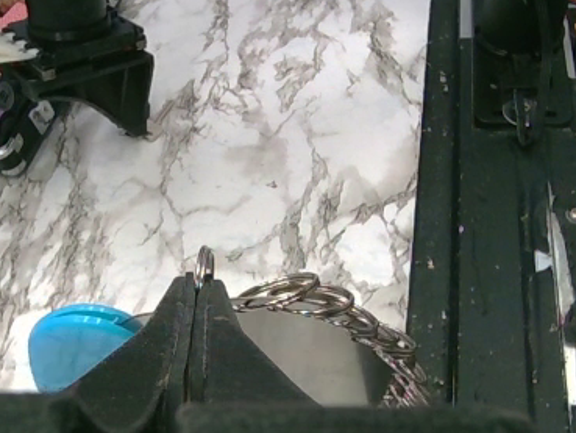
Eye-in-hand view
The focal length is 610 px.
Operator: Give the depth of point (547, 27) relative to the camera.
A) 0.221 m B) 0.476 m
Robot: B
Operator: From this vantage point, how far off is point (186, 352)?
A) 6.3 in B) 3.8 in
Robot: B
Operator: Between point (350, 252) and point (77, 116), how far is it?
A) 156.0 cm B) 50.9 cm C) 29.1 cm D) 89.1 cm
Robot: C
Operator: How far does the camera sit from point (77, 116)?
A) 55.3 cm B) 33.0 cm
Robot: A
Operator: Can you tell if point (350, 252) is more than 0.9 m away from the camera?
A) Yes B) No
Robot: B
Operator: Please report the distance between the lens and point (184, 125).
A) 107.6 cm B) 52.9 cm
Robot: B
